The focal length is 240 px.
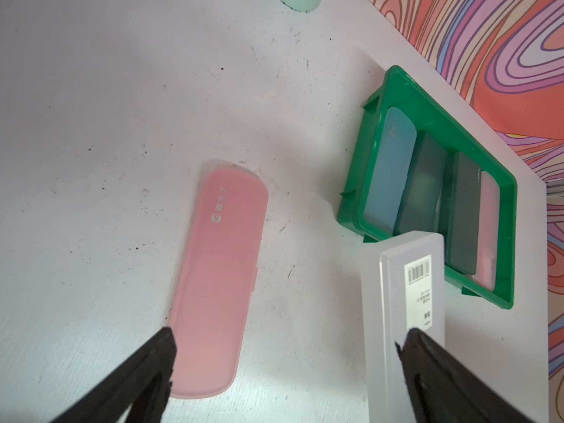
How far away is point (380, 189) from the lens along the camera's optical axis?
0.356 m

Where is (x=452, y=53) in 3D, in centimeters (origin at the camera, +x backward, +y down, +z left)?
(-49.5, -32.0, -36.7)

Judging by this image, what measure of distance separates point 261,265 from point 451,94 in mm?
557

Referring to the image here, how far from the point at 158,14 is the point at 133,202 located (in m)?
0.205

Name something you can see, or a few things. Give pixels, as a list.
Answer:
- frosted pencil case (384, 311)

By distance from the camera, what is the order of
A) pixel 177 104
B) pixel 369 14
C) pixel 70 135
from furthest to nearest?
pixel 369 14
pixel 177 104
pixel 70 135

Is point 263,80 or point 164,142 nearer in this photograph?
point 164,142

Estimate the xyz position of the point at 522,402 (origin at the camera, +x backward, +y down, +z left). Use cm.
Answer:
(-48.6, 37.4, -50.4)

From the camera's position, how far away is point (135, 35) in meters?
0.259

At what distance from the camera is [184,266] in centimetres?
24.0

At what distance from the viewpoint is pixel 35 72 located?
0.220 m

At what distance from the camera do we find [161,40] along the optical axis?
0.884 ft

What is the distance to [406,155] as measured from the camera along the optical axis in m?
0.390

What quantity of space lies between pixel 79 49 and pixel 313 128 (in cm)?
27.1

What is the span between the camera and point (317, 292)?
314mm

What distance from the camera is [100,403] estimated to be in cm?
6.3

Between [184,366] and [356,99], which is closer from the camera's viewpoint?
[184,366]

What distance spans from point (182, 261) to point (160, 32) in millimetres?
243
